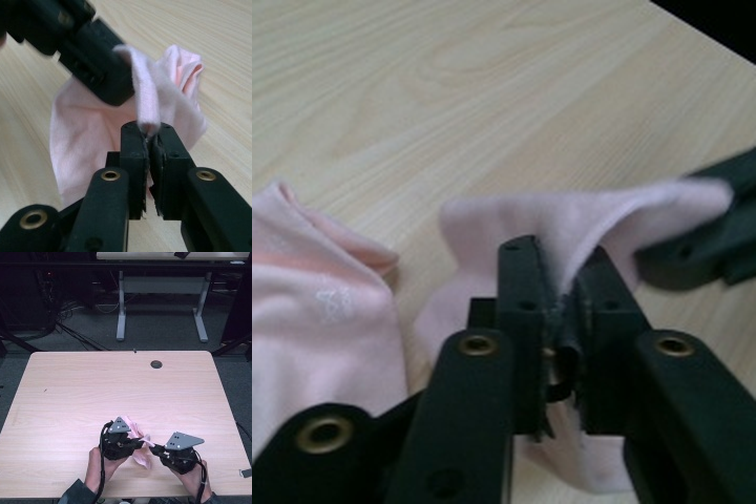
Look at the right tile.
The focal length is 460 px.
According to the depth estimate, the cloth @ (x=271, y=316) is 14 cm from the camera.
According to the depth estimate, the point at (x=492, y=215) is 12 cm from the camera.
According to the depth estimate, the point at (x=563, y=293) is 9 cm from the camera.
